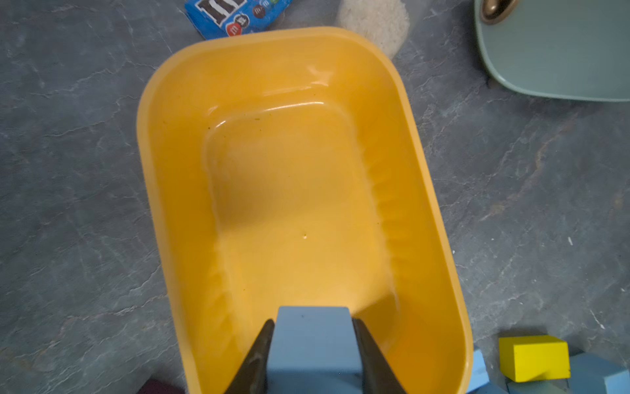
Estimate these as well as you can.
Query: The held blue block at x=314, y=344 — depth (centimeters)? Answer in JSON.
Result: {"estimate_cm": 7.4}
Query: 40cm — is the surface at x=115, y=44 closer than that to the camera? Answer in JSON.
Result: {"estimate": true}
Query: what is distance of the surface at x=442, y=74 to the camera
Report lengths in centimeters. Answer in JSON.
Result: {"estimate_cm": 23.2}
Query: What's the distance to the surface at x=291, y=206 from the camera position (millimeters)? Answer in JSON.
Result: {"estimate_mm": 189}
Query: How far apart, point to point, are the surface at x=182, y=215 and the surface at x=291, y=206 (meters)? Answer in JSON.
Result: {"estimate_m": 0.082}
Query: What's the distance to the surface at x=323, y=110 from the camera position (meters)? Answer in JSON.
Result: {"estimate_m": 0.200}
